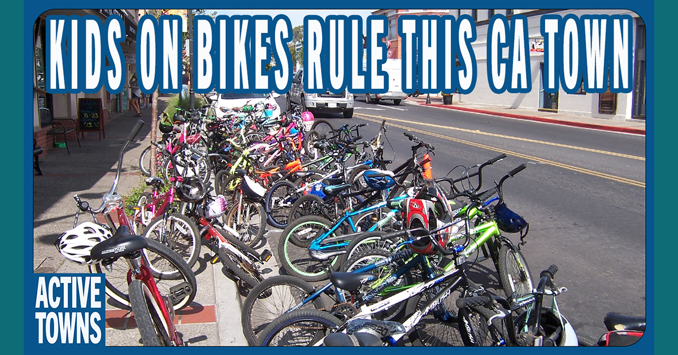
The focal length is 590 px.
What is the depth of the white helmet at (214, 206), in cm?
573.8
